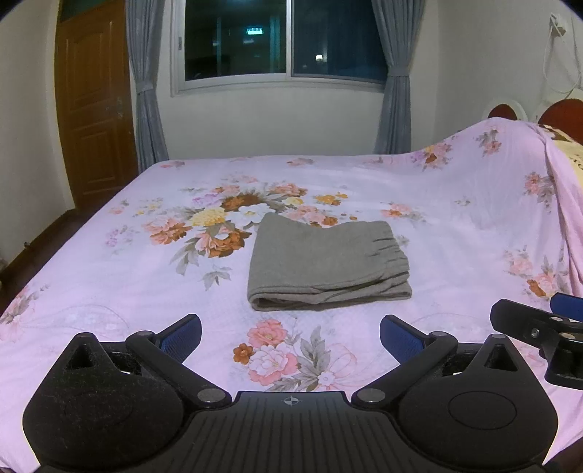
Q1. The spot at (418, 138) is how far from the camera? Tell me briefly.
A1. Approximately 76.0 in.

Q2. Give the depth of the spot at (198, 62) relative to the camera. Tell me briefly.
A2. Looks like 63.3 in.

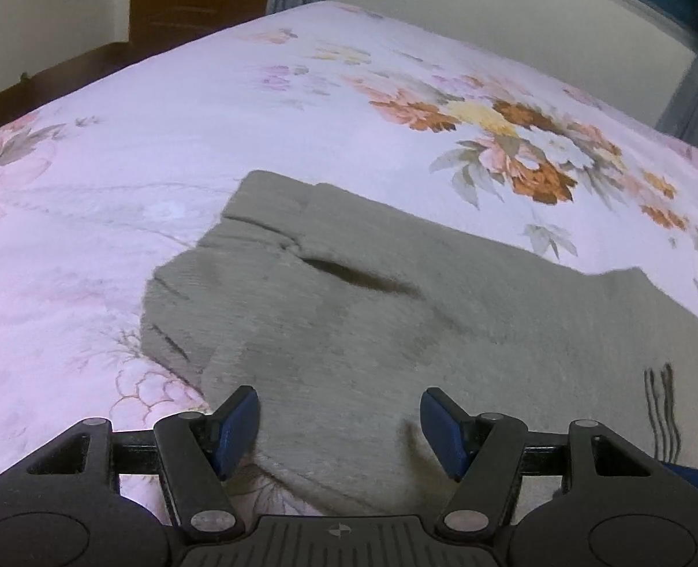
Q3. The spot at (594, 437) is how far from the camera? Tell me briefly.
A3. Approximately 3.4 in.

Q4. Give the depth of the spot at (51, 126) relative to the camera. Tell me briefly.
A4. Looks like 12.1 in.

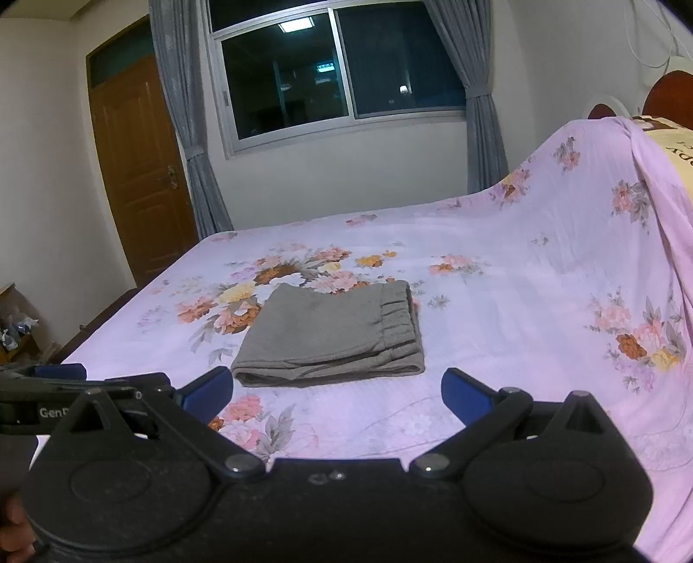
Q5. The spot at (254, 173) is how far from the camera? Tell me briefly.
A5. Approximately 79.5 in.

Q6. Give the depth of the spot at (270, 388) relative to the camera. Tell me briefly.
A6. Looks like 18.3 in.

